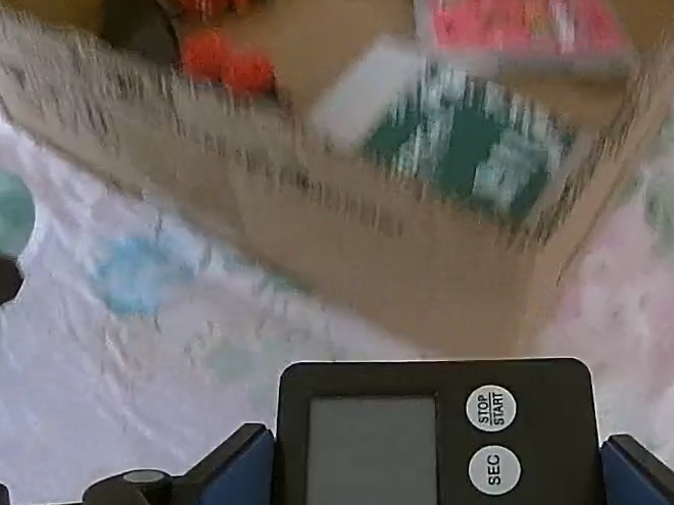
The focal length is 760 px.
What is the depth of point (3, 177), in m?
0.215
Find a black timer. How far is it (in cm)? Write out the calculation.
Pixel: (439, 477)
Endpoints: (273, 482), (602, 476)
Apparent size = sqrt((602 - 273)^2 + (482 - 476)^2) = 329 px
Actual size: about 5.7 cm
Depth = focal length * actual size / apparent size = 760 * 5.7 / 329 = 13.2 cm
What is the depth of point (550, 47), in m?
0.290
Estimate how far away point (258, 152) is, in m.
0.205
